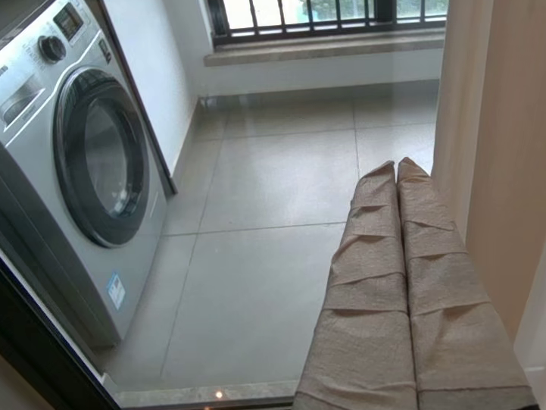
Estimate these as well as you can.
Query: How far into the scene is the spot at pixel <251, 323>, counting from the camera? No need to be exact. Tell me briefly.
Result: Estimated at 1.4 metres.
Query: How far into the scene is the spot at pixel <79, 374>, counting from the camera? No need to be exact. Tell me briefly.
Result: Estimated at 1.1 metres.
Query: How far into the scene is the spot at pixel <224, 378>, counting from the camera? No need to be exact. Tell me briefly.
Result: Estimated at 1.3 metres.
